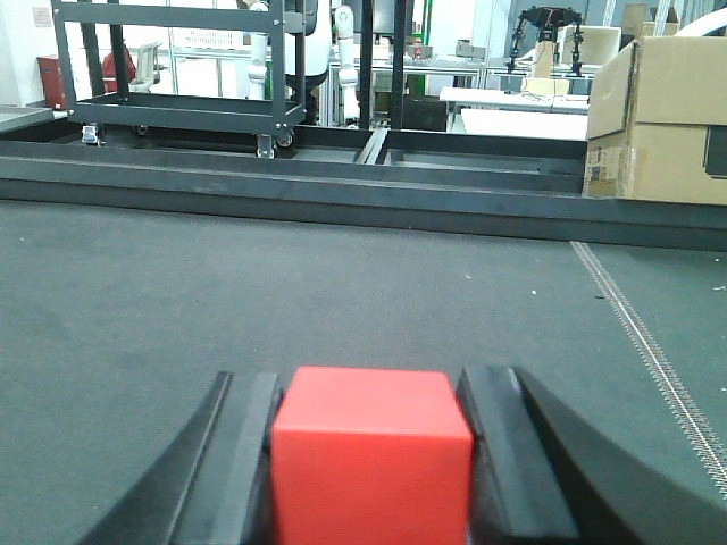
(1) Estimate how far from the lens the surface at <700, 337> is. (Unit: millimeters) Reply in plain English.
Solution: Close to 688 mm.
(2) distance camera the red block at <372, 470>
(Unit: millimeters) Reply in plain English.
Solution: 90 mm.
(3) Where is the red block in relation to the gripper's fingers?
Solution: The red block is between the two dark gripper fingers.
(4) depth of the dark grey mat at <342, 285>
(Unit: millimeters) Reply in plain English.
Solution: Depth: 788 mm.
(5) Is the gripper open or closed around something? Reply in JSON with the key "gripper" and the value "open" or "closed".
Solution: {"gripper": "closed"}
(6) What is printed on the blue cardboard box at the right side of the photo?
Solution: The cardboard box is brown, not blue.
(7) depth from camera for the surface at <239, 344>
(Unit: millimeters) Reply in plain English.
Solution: Roughly 646 mm.
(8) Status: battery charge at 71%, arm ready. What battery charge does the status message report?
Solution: 71%
